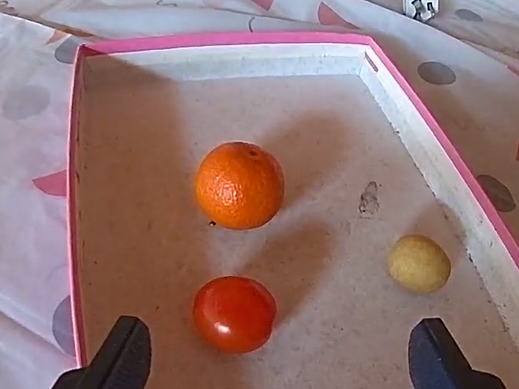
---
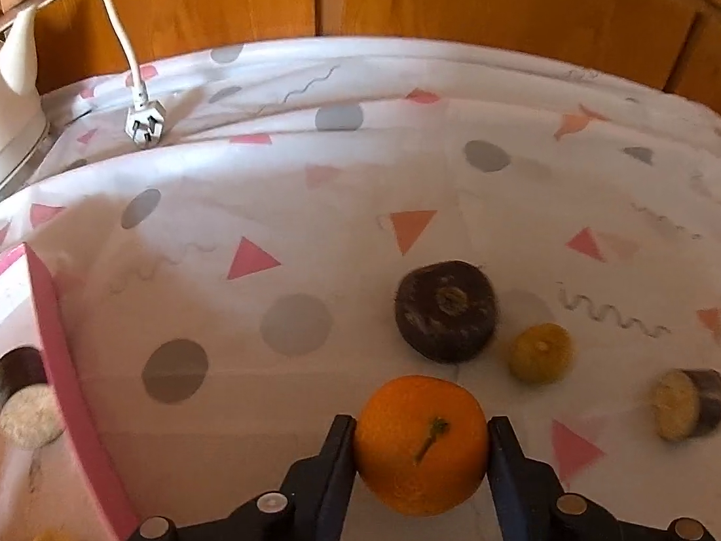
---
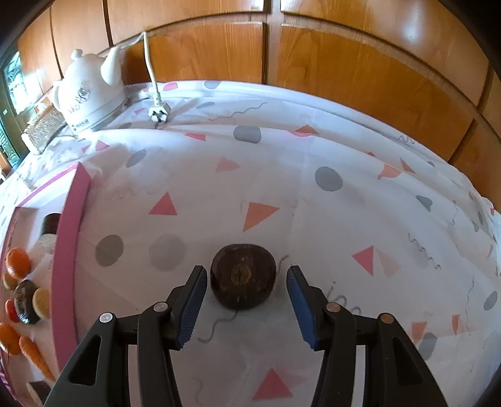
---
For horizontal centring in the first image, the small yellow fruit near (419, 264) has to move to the left.
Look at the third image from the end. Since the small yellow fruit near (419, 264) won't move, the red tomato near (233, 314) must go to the right in the image to meet it.
